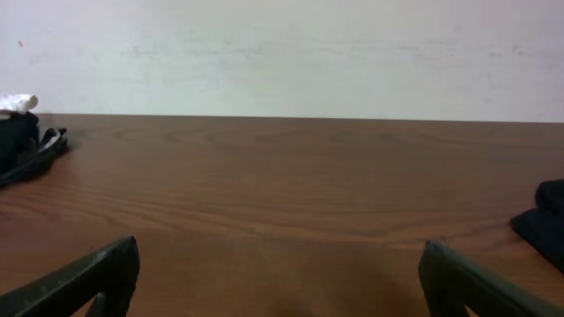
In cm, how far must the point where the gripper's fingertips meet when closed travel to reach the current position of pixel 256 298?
19.5

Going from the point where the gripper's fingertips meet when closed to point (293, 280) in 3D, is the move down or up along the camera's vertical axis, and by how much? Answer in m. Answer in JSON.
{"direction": "down", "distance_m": 0.085}

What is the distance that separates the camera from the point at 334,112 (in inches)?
23.76

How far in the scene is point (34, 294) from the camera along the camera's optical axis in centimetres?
5.9

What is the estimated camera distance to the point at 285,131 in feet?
1.854

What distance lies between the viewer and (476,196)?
1.225 ft

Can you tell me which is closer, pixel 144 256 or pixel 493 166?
pixel 144 256

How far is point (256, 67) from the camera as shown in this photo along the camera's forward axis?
22.92 inches

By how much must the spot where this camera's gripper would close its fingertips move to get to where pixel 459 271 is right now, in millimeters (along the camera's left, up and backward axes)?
(-48, 4, 19)

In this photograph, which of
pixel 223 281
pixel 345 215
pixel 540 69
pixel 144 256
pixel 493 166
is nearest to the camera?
pixel 223 281

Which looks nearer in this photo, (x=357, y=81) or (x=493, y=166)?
(x=493, y=166)

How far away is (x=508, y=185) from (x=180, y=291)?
0.439 m

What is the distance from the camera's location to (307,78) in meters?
0.578

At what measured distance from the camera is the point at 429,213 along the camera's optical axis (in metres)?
0.351

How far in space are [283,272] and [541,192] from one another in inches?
13.69

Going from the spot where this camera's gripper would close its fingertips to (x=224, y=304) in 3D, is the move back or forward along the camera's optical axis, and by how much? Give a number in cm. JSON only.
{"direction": "forward", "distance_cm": 16.5}

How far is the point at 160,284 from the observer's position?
0.917ft

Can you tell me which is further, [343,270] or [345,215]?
[345,215]

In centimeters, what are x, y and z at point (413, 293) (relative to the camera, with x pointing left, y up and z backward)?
(-12.4, -12.6, -26.1)

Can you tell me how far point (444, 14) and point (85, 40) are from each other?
2.344 feet

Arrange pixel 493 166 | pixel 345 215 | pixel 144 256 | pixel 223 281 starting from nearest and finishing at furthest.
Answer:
pixel 223 281, pixel 144 256, pixel 345 215, pixel 493 166

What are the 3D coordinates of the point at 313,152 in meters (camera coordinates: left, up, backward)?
(-0.058, 0.007, -0.492)

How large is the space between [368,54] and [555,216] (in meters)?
0.370

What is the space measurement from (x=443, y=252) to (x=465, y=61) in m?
0.563

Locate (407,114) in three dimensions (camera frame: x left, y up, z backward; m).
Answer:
(-0.262, 0.086, -0.582)

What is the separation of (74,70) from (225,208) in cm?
55.0

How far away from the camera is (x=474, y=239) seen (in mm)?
312
